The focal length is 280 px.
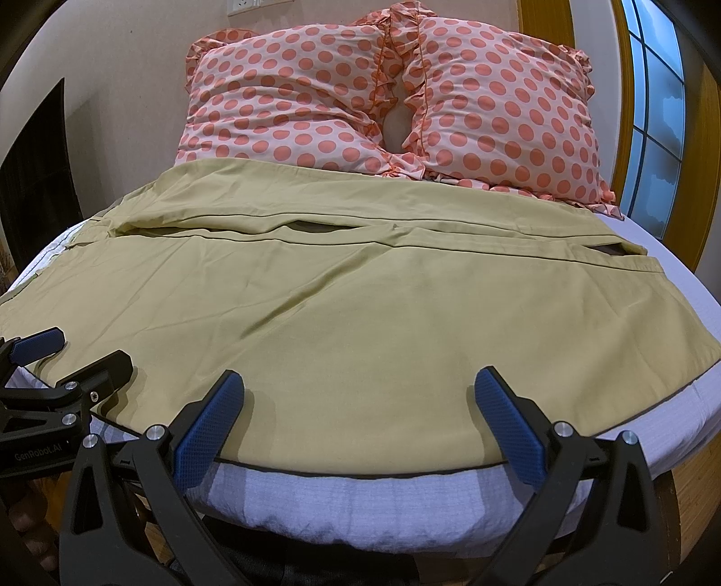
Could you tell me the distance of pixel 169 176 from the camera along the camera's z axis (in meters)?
0.31

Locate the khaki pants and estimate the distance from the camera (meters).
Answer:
(360, 316), 0.132 meters

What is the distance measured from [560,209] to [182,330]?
33.2 cm

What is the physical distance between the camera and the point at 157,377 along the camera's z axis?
0.10 m

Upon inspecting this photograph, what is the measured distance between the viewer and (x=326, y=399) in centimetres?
10.0

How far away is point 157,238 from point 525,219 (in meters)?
0.34

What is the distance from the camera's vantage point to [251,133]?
12.11 inches

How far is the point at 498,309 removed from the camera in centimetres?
13.3

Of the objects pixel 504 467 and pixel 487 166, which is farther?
pixel 487 166

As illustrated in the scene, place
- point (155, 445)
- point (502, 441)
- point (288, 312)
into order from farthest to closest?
point (288, 312), point (502, 441), point (155, 445)

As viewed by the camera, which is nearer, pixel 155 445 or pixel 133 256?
pixel 155 445

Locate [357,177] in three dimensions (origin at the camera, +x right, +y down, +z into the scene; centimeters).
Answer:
(-0.1, -12.0, 26.9)

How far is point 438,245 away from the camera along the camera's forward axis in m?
0.18

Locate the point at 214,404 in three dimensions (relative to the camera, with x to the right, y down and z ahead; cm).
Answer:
(-4.5, 3.5, 7.4)

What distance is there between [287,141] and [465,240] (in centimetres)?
25.3

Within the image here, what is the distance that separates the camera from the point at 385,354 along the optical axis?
0.12 meters

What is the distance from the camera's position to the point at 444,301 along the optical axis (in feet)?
0.45

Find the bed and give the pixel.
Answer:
(404, 500)

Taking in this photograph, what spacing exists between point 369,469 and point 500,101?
380 mm

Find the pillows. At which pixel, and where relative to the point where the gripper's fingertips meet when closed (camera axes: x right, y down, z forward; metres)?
(387, 99), offset (0.043, -0.337, 0.223)
